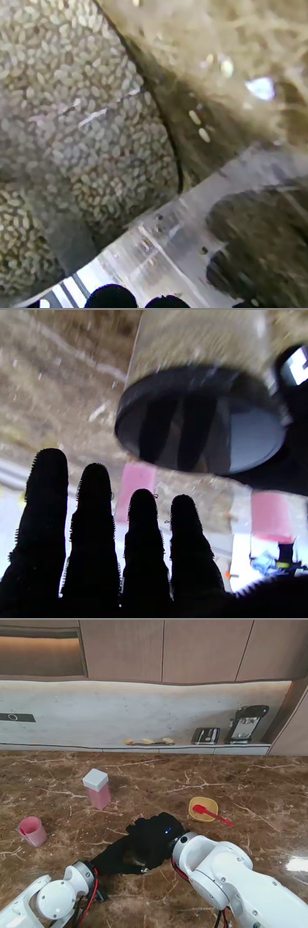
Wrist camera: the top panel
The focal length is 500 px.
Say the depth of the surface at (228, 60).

7.9cm

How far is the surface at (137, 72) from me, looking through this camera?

10.6cm

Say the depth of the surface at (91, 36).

10.3cm

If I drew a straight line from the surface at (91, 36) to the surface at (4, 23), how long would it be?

1.8cm

